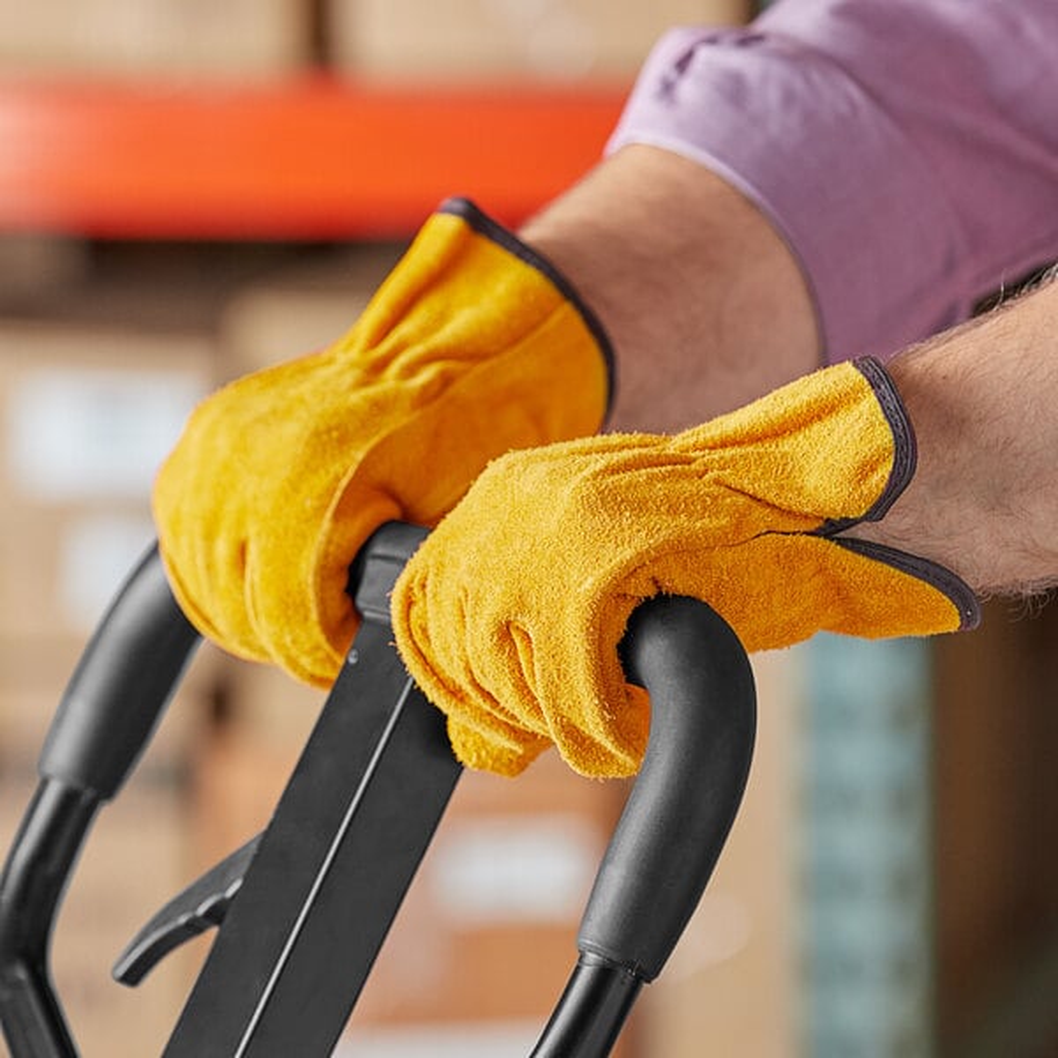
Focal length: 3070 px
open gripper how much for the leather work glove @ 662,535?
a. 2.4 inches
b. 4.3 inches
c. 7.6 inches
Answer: b
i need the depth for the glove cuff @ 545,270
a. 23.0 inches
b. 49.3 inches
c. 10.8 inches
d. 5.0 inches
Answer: b
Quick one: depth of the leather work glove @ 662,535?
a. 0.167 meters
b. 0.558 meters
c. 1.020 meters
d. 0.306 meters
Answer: c
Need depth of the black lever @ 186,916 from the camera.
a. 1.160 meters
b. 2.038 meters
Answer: a
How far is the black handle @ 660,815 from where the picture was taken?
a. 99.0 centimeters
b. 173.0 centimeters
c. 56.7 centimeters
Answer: a
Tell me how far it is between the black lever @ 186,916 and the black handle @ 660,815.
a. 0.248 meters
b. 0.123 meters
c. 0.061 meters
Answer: a
